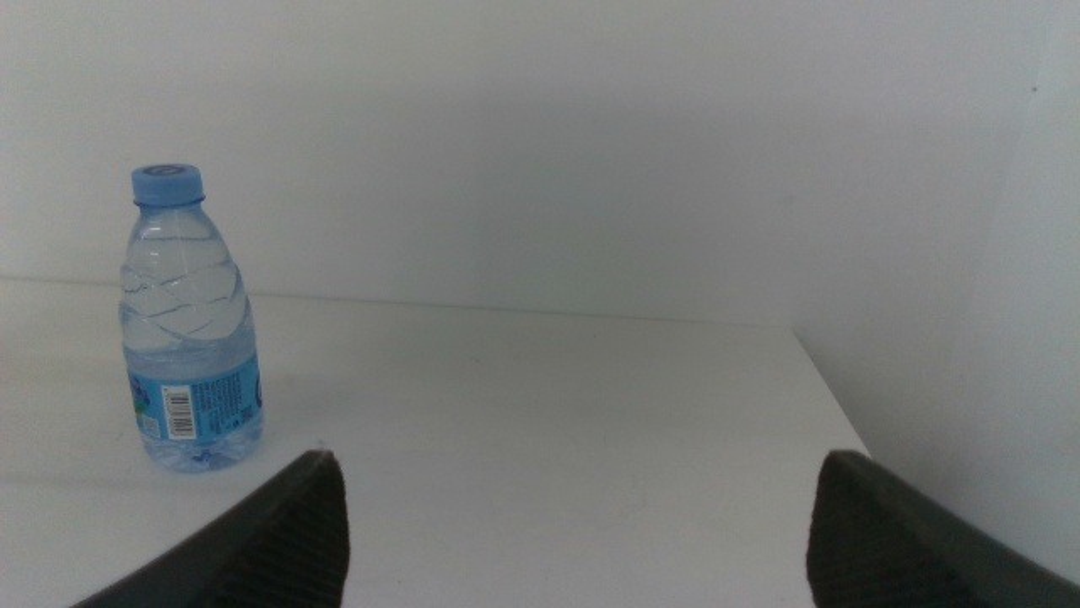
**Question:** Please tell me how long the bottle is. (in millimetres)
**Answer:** Roughly 167 mm

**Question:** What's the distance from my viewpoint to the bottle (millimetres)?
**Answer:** Roughly 391 mm

